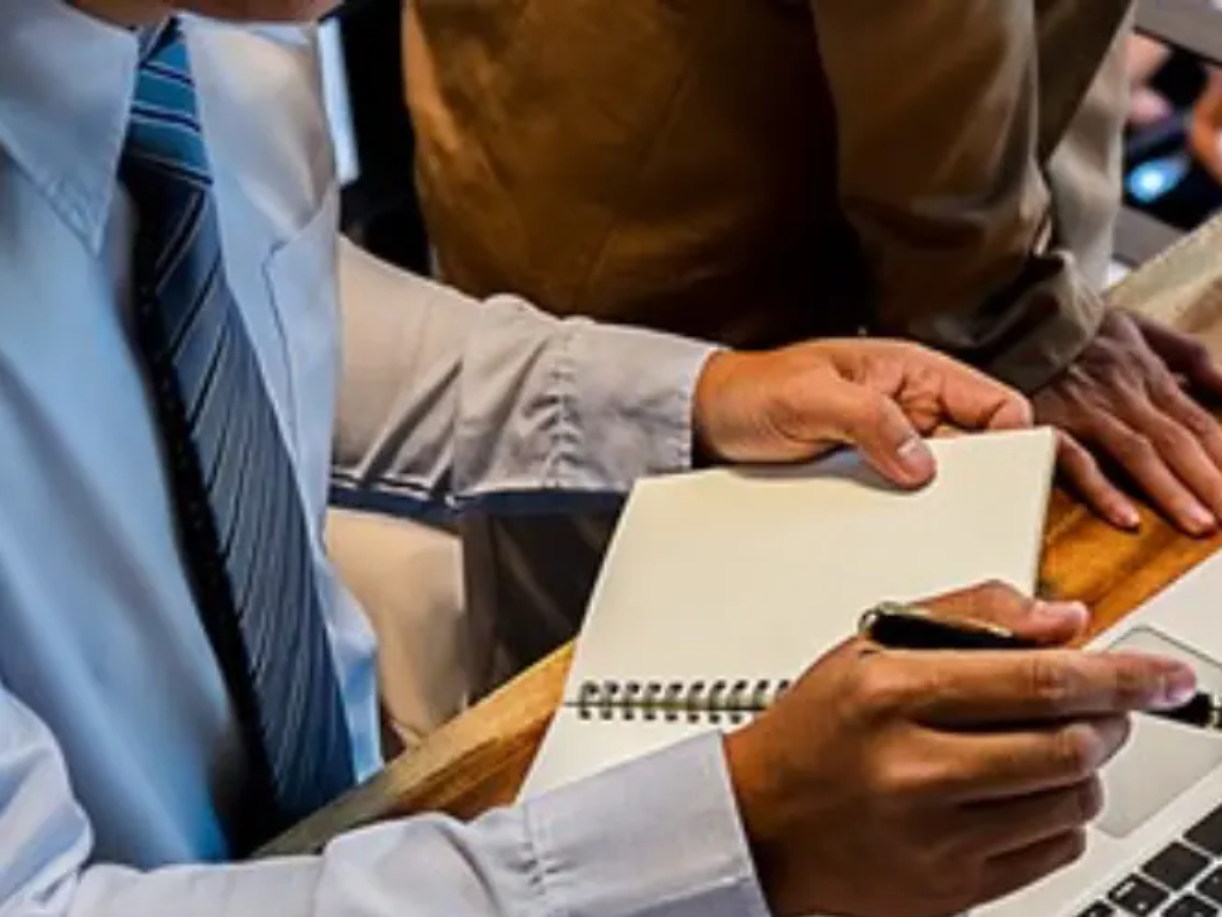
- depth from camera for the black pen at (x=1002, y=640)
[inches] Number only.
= 48.4
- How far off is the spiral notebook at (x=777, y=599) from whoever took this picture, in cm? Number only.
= 139.5
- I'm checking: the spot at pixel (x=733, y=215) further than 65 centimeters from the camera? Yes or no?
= Yes
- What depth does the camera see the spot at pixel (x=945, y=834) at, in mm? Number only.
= 1216
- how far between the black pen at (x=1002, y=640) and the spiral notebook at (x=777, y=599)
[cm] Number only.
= 18.5
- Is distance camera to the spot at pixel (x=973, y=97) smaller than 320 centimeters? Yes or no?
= Yes
